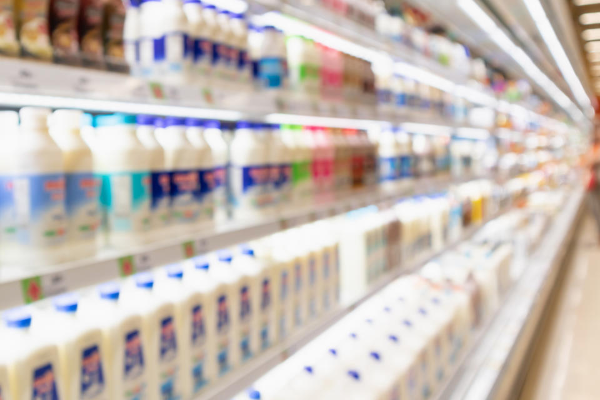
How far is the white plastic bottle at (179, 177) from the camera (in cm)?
126.3
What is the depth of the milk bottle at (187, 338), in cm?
125.1
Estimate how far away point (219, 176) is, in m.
1.483
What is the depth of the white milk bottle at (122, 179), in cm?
110.4
